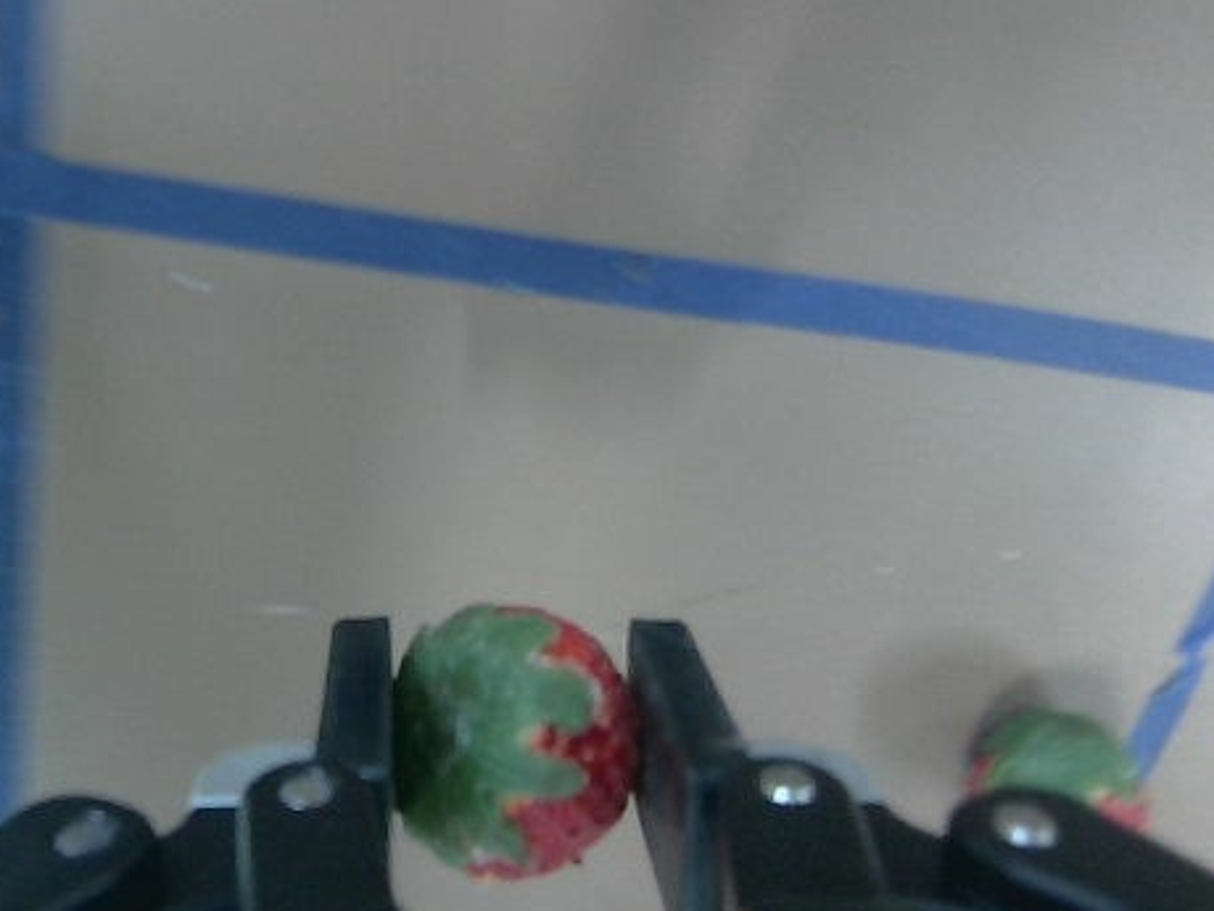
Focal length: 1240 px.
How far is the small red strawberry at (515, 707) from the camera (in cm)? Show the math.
Real span ≈ 3.1 cm
Endpoints: (515, 608), (515, 877)
Span in the image = 877 − 608 = 269 px
Distance = focal length × real span ÷ span in the image = 1240 × 3.1 ÷ 269 = 14.3 cm
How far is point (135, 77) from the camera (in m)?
0.184
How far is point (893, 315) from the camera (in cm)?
21.4
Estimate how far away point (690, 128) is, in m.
0.196
